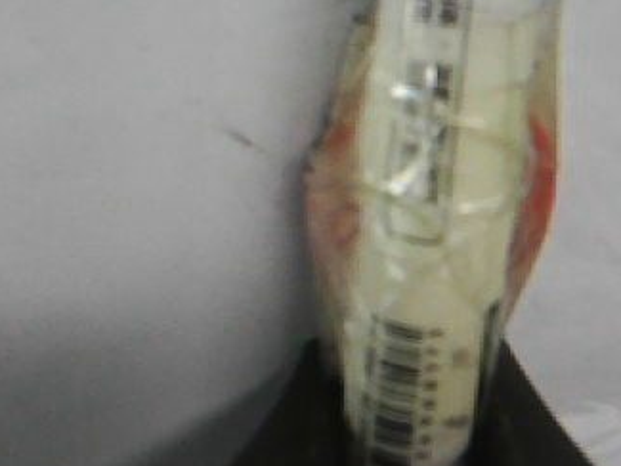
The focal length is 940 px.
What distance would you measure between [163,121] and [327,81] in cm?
1.8

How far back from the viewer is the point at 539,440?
9.0 cm

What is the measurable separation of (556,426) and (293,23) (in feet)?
0.159

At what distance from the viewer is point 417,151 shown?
8.2cm

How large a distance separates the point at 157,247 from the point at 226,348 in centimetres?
1.6

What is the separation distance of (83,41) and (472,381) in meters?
0.050

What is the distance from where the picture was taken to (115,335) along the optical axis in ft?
0.365

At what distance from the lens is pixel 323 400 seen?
0.098 meters

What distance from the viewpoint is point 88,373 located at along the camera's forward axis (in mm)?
113

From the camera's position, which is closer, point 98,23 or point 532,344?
point 98,23

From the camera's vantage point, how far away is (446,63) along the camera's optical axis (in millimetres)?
79

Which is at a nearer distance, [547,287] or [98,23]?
[98,23]

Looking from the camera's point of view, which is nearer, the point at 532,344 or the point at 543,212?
the point at 543,212

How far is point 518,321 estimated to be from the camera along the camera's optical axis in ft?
0.385

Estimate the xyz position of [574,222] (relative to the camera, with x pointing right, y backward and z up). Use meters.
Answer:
(0.032, -0.111, 0.001)

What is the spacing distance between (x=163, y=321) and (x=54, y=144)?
2.4cm

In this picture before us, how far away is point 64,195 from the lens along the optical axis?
0.103 meters

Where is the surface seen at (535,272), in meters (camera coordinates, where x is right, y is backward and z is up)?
(0.028, -0.114, -0.005)

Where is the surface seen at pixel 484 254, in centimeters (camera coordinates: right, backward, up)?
(1.6, -8.4, -0.2)

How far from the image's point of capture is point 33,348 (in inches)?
4.36

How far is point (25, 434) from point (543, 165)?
6.6cm
